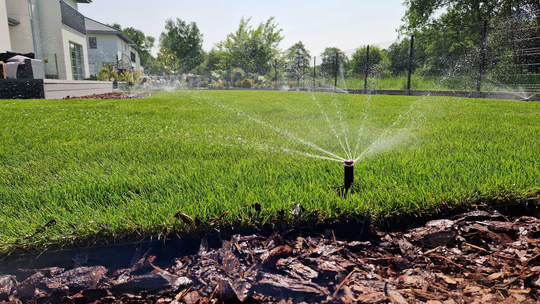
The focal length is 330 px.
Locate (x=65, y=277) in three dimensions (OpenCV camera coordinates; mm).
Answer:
(-804, 491, 1313)

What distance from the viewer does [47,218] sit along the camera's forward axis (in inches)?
63.9

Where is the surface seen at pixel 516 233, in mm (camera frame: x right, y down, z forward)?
(1105, 368, 1502)

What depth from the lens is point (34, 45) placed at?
46.0ft

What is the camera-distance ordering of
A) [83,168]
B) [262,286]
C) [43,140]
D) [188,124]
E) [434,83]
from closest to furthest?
[262,286]
[83,168]
[43,140]
[188,124]
[434,83]

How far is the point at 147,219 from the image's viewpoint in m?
1.55

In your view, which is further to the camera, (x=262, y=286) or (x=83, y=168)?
(x=83, y=168)

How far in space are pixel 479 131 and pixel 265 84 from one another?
21112 mm

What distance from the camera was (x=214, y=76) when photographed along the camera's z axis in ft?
89.4

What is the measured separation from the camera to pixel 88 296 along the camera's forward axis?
122cm

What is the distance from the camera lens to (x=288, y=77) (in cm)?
2269

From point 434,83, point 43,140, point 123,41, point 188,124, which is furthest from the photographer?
point 123,41

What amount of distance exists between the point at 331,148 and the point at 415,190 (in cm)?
115

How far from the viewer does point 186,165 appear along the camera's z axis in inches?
94.5

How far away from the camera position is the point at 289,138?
132 inches

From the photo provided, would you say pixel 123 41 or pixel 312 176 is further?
pixel 123 41

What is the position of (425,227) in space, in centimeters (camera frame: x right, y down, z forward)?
(74, 36, 159)

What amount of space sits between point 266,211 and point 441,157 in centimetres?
157

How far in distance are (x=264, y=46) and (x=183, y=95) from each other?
69.2 ft

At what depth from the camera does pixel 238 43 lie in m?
31.8

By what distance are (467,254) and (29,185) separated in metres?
2.46

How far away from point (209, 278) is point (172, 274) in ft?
0.52

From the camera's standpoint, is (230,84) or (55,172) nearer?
(55,172)
